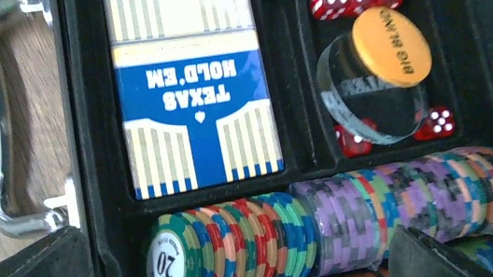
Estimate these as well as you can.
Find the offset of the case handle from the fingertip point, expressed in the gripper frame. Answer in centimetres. Left: 9.2 cm, up: 5.2 cm and forward: 8.5 cm.
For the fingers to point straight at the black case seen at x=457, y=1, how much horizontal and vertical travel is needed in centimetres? Right: 11.5 cm and up: 4.6 cm.
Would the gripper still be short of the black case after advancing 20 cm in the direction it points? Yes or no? No.
